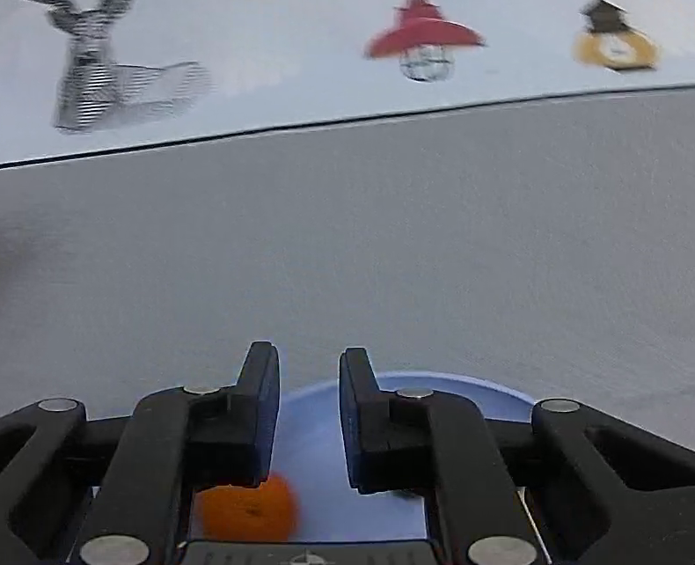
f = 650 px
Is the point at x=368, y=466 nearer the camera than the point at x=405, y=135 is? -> Yes
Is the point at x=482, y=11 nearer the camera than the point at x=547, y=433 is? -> No
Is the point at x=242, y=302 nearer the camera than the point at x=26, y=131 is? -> Yes
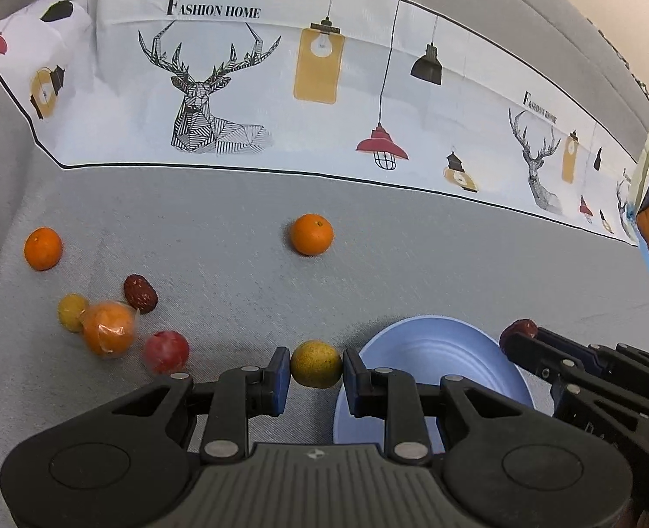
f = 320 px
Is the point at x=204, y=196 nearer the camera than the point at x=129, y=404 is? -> No
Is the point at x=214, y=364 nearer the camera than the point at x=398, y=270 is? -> Yes
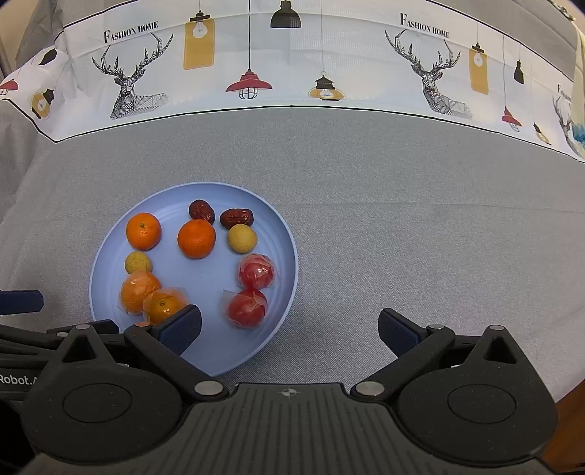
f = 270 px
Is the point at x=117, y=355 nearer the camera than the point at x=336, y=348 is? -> Yes
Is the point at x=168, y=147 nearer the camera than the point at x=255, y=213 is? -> No
